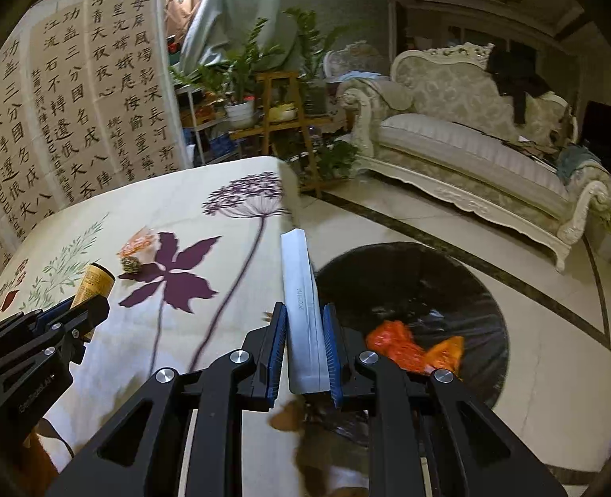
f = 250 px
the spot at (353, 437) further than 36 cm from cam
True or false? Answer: False.
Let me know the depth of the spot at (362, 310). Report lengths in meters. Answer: About 0.371 m.
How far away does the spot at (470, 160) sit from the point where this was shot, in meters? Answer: 1.029 m, roughly.
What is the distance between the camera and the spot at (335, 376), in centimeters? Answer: It's 7.3 cm away.
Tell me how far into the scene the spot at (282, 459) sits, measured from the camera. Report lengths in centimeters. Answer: 10.3 cm or so.
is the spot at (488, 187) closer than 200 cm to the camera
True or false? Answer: True.
